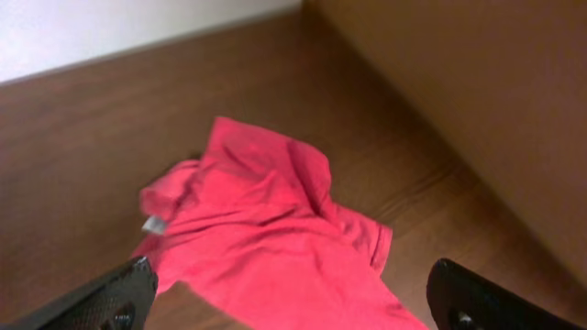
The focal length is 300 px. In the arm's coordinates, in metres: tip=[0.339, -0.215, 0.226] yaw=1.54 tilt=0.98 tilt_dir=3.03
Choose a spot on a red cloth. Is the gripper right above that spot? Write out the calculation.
Red cloth: at (278, 255)
Spot straight below the gripper: (263, 319)
Error right in the image ≈ 0.012 m
Error up in the image ≈ 0.060 m
Image right, in the arm's axes = (cos(yaw), sin(yaw)) = (cos(1.54), sin(1.54)) = (0.031, 1.000)
Image up, in the arm's axes = (-sin(yaw), cos(yaw)) = (-1.000, 0.031)
Move = error right × image right + error up × image up = 0.012 × (0.031, 1.000) + 0.060 × (-1.000, 0.031) = (-0.060, 0.014) m
New position = tip + move = (0.339, -0.215) + (-0.060, 0.014) = (0.279, -0.201) m
Length of the move = √((-0.060)² + 0.014²) = 0.062 m
Lined up (within 0.02 m)? 0.062 ≥ 0.02, so no
